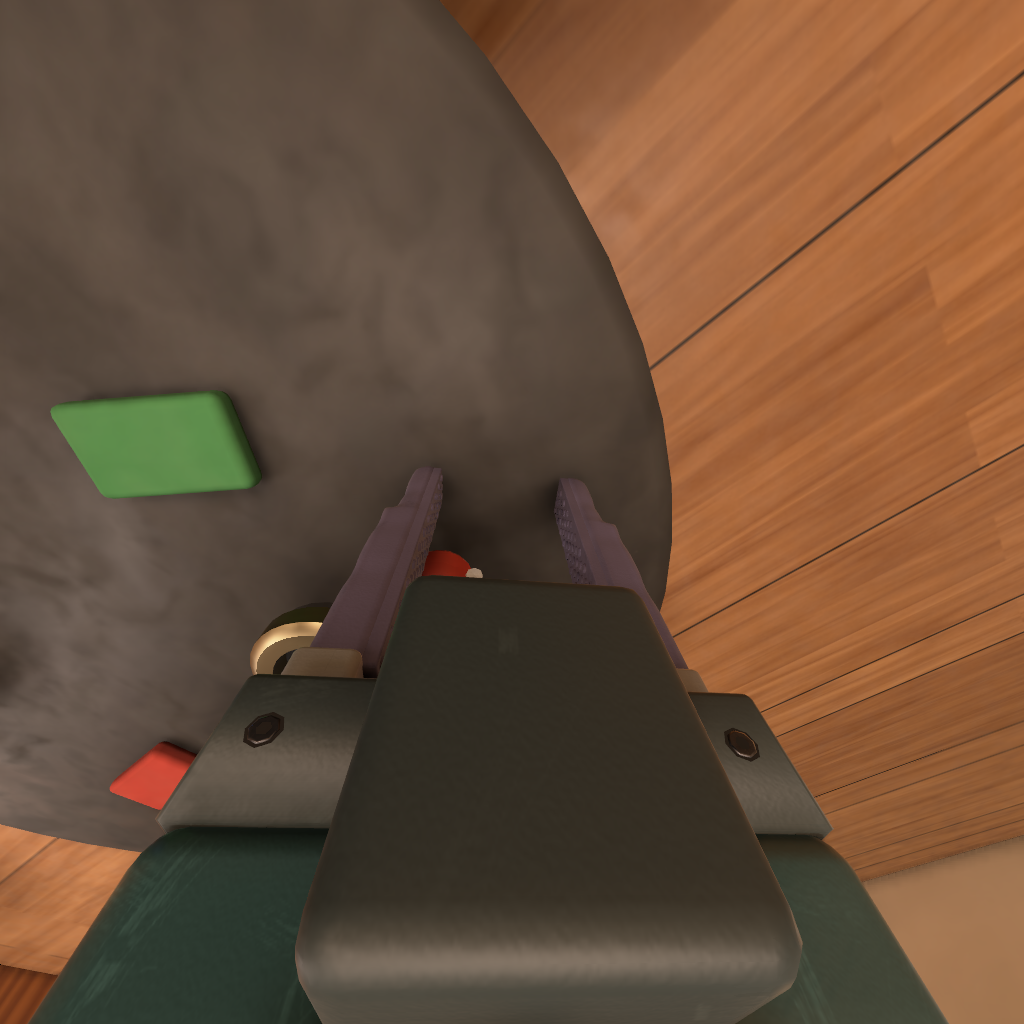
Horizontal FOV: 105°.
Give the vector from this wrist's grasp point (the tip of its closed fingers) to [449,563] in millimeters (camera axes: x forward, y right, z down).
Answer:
(-34, -16, 27)

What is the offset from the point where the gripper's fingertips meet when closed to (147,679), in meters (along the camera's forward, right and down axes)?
(0.051, -0.201, 0.104)

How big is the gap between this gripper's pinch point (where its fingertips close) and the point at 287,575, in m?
0.11

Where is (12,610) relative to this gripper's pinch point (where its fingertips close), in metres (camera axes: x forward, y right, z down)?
(0.025, -0.243, 0.058)

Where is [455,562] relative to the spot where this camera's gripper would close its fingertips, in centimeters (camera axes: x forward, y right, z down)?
(-3.2, -1.5, 2.7)

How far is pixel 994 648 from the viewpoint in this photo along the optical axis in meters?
0.90

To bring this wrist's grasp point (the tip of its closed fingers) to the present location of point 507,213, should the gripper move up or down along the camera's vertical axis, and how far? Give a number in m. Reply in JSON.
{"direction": "up", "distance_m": 0.085}

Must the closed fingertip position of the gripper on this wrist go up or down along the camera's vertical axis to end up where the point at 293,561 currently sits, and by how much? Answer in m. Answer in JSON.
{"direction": "down", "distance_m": 0.033}

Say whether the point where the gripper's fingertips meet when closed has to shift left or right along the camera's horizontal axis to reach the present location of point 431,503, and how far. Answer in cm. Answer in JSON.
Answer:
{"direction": "left", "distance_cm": 2.3}

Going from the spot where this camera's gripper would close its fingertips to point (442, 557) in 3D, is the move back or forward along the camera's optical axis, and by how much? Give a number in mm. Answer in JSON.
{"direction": "back", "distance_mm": 33}

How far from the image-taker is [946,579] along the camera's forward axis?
79.3 cm

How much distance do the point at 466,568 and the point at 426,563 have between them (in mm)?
14

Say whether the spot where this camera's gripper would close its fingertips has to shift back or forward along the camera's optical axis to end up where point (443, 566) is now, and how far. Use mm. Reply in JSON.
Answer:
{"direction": "back", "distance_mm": 36}

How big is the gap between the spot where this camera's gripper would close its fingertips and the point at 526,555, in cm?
3.7

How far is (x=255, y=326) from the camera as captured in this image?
0.14 m

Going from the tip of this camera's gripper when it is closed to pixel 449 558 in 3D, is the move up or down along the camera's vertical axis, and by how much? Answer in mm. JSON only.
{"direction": "down", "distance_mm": 26}

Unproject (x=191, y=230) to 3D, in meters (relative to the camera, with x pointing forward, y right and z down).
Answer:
(0.122, -0.101, -0.089)

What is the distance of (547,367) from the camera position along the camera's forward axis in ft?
0.47
